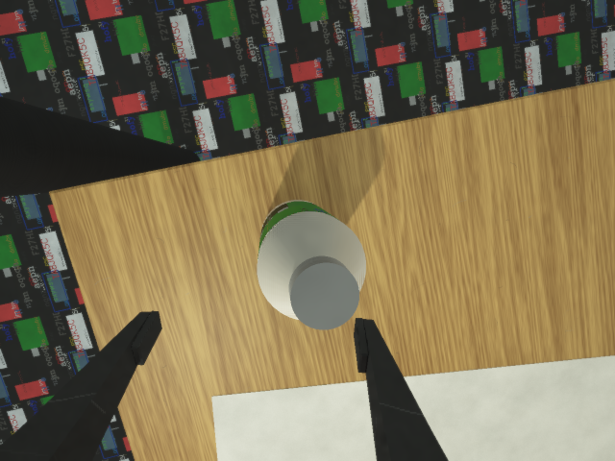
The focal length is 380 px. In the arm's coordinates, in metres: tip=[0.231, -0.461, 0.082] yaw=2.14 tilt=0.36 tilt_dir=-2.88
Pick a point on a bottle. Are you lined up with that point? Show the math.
Bottle: at (316, 278)
Going straight down, the gripper lands at: (261, 264)
Gap right in the image ~ 0.023 m
Gap up in the image ~ 0.005 m (measured parallel to the ground, though from here the point appears below the landing spot)
Image right, in the arm's axes = (cos(yaw), sin(yaw)) = (cos(2.14), sin(2.14)) = (-0.539, 0.842)
Image up, in the arm's axes = (-sin(yaw), cos(yaw)) = (-0.842, -0.539)
Move = gap right * image right + gap up * image up = 0.023 * (-0.539, 0.842) + 0.005 * (-0.842, -0.539) = (-0.017, 0.017) m
New position = tip + move = (0.231, -0.461) + (-0.017, 0.017) = (0.214, -0.444) m
Distance to move = sqrt((-0.017)**2 + 0.017**2) = 0.024 m
Lined up (within 0.02 m)? 0.024 >= 0.02, so no
